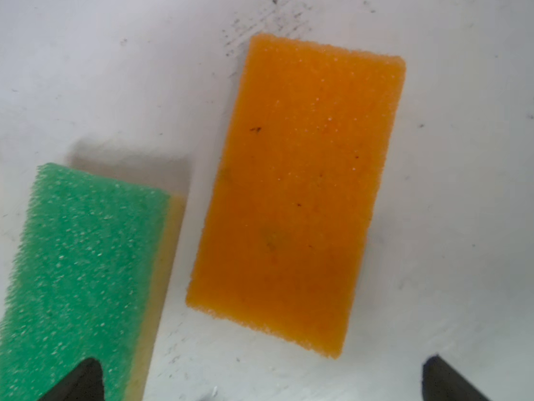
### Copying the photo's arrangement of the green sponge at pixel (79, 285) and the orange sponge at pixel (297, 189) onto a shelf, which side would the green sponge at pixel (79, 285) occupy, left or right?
left

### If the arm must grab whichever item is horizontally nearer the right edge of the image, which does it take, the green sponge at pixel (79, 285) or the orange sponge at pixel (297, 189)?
the orange sponge

